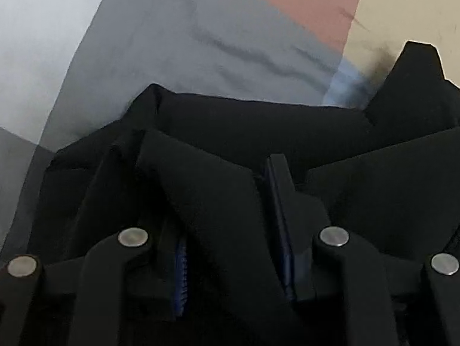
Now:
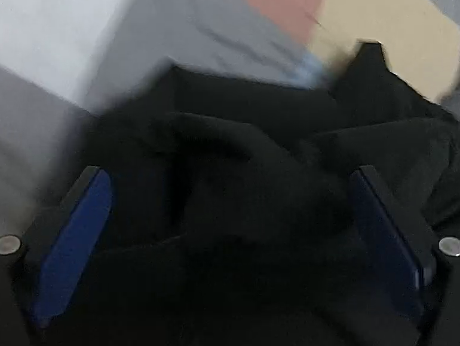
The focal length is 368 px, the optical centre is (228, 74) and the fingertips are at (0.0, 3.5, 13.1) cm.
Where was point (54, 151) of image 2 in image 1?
[10, 198]
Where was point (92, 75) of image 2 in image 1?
[56, 104]
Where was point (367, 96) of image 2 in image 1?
[413, 111]
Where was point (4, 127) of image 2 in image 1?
out of view
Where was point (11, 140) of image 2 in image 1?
out of view
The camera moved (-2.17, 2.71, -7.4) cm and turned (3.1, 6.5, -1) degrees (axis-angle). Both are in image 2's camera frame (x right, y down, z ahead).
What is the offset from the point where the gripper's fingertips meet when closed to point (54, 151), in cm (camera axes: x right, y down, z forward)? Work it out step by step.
In image 1: (10, 198)
Lens distortion: too large to triangulate
Depth by eye ≈ 23.6 cm
Right of the camera ≈ -12.3 cm
Down from the camera ≈ 5.5 cm
Offset = (right, down, depth) - fingertips = (-12.3, 5.5, 23.6) - (0.0, 3.5, 13.1) = (-12.3, 2.0, 10.5) cm
Is that point where the fingertips would close? no
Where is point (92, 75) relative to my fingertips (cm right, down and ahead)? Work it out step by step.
In image 1: (56, 104)
Lens distortion: large, but it mostly cancels out here
With the camera's turn undone = (56, 104) rotated by (-3.1, -6.5, 1) degrees = (0, 123)
Parallax in x = 0 - 92 = -92 px
Pixels from centre = 0 - 228 = -228 px
Depth = (focal length * move right - pixels from centre * move ahead) / parallax = (368 * (-2.17) - (-228) * (-7.4)) / (-92) = (-798.56 - 1687.2) / (-92) = -2485.76 / (-92) = 27.0 cm
Right of the camera ≈ -10.5 cm
Down from the camera ≈ 0.1 cm
Offset = (right, down, depth) - fingertips = (-10.5, 0.1, 27.0) - (0.0, 3.5, 13.1) = (-10.5, -3.4, 13.9) cm
Is that point where the fingertips would close? no
